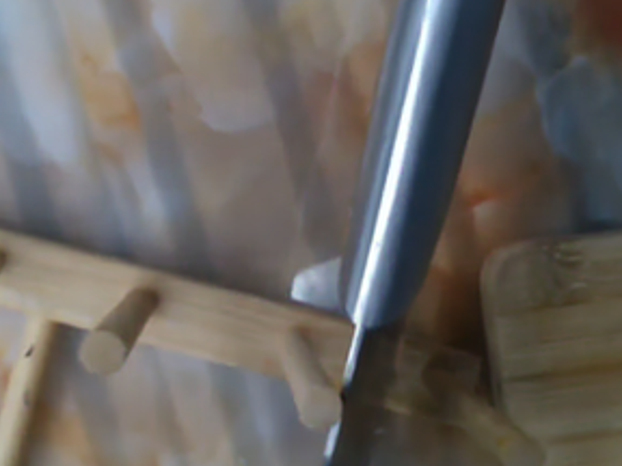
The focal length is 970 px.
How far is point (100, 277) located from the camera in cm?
27.4

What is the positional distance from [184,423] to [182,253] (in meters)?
0.05

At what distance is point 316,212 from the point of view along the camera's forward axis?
0.962 feet

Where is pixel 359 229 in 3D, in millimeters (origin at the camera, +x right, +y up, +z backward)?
(10, 1, -205)

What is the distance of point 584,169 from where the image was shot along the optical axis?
29.8 cm

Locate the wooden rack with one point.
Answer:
[93, 331]

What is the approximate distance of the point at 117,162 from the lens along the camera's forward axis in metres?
0.29

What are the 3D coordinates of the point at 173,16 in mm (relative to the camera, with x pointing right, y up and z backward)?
(-40, 64, -289)

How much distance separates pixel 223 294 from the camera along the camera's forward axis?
276 millimetres

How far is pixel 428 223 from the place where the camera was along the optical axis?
206 millimetres

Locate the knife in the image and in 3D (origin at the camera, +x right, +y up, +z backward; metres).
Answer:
(415,167), at (0.022, 0.014, -0.201)

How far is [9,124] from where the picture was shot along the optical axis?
0.939ft

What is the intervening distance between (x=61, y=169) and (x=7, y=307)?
0.04 m

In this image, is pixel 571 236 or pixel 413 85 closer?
pixel 413 85

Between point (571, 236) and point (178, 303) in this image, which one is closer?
point (178, 303)

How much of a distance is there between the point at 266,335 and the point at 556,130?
0.11 m

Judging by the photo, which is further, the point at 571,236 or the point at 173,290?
the point at 571,236

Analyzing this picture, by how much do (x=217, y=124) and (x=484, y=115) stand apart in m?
0.08

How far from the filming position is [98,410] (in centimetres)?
29.0
